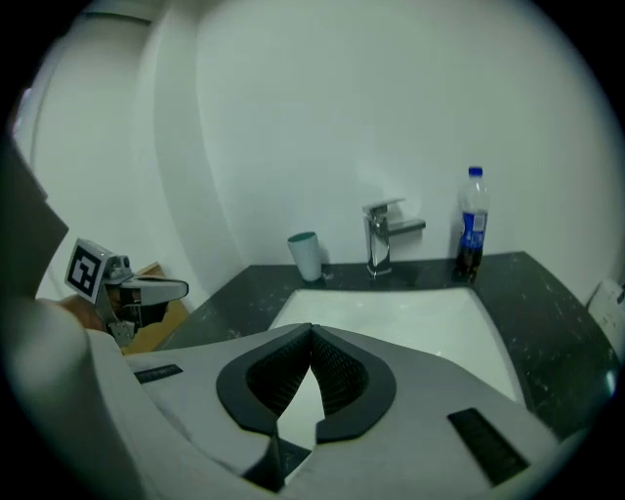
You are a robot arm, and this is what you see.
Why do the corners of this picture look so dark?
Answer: The wide, fisheye-like view has a rounded edge, so the corners fade to black.
Check whether the sink at (410, 313) lies at a greater depth than the spot at pixel (449, 223). (Y/N)
Answer: N
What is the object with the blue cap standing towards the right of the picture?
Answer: It is a clear plastic bottle with a blue label and some dark liquid in the bottom.
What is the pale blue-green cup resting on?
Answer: It is resting on the dark countertop, behind the white basin.
Distance of the spot at pixel (438, 193) from the lens in metres? Reply in plain English.
Answer: Approximately 0.295 metres.
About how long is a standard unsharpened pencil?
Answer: A standard new pencil is about 19 centimetres long.
How far does the sink at (410, 313) sit from the spot at pixel (446, 235) in metres? Reply in plain English.
Answer: About 0.255 metres, straight-line.
